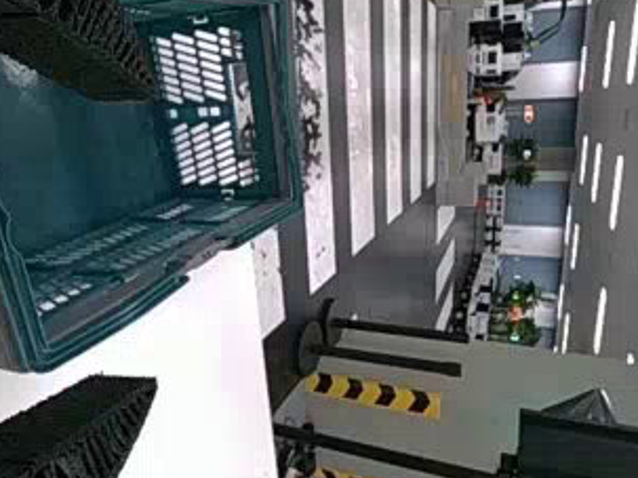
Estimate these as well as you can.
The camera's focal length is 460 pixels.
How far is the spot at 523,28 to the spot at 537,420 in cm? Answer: Around 877 cm.
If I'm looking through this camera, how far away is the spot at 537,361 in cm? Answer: 279 cm from the camera.
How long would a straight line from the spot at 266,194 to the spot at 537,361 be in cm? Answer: Close to 283 cm.
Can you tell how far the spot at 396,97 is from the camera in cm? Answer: The camera is 422 cm from the spot at 396,97.
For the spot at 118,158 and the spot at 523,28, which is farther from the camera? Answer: Farther: the spot at 523,28
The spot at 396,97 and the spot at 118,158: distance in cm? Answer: Straight line: 408 cm.
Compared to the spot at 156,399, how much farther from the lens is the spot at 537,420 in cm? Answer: The spot at 537,420 is farther by 105 cm.
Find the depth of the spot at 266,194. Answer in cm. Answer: Depth: 47 cm.
